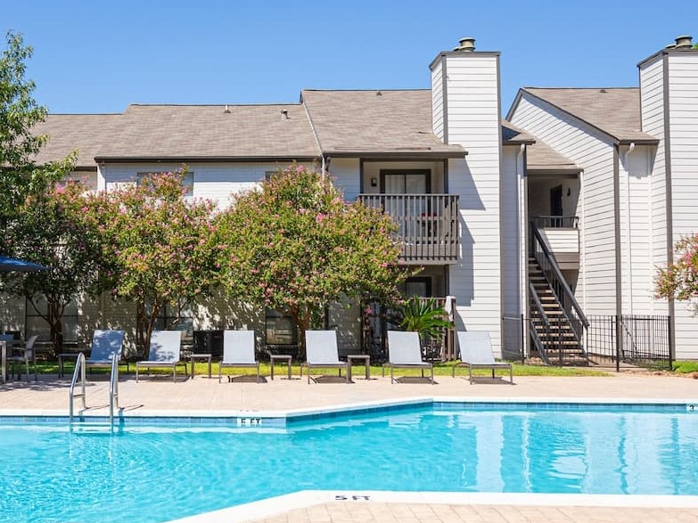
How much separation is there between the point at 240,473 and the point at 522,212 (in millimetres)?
16155

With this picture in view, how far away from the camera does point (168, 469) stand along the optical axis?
882 centimetres

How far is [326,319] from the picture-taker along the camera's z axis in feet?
72.9

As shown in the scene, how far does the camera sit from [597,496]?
7082 millimetres

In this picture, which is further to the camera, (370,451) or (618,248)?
(618,248)

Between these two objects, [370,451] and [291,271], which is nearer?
[370,451]

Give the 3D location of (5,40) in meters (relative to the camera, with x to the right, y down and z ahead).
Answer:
(-6.49, -4.21, 14.20)

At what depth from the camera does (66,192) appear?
18552mm

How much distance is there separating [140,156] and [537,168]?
11564 millimetres

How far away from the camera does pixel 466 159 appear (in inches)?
901

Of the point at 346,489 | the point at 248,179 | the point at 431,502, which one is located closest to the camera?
the point at 431,502

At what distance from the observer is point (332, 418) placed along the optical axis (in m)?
12.1

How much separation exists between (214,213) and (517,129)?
1149 centimetres

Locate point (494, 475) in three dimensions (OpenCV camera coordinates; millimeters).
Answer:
(1544, 2361, 9328)

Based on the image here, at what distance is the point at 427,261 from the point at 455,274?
1244 mm

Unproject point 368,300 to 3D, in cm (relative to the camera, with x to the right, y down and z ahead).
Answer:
(43, 102, 2125)

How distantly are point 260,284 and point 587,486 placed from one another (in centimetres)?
1057

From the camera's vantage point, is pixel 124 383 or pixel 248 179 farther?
pixel 248 179

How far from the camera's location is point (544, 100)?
88.9 ft

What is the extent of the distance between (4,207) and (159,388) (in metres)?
4.58

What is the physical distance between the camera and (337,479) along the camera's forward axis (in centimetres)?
862

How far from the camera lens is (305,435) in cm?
1108

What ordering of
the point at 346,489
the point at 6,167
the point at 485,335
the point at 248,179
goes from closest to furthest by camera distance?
the point at 346,489 < the point at 6,167 < the point at 485,335 < the point at 248,179
